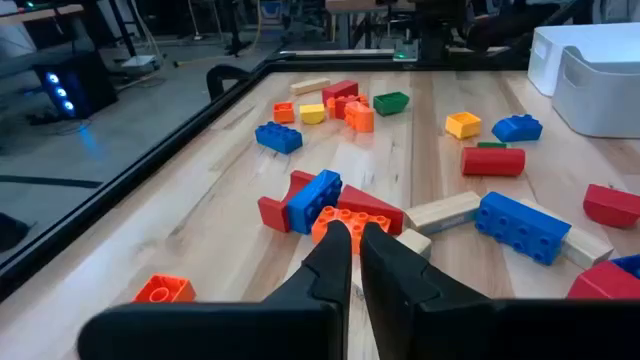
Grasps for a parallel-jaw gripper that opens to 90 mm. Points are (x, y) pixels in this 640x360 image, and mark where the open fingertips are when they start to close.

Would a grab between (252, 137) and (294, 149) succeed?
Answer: Yes

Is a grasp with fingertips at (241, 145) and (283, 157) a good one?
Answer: No

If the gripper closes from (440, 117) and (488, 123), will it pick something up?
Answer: No

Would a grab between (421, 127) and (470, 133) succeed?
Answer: No

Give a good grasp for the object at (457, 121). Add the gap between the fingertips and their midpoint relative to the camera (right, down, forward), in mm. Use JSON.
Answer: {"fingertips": [[437, 125], [487, 131]], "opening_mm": 63, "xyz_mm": [187, -73, 434]}

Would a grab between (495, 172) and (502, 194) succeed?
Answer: No

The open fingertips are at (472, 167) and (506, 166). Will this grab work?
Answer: No

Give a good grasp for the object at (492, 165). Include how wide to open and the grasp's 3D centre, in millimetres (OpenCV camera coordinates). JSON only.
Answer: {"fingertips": [[453, 166], [528, 170]], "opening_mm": 77, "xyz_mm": [185, -16, 357]}

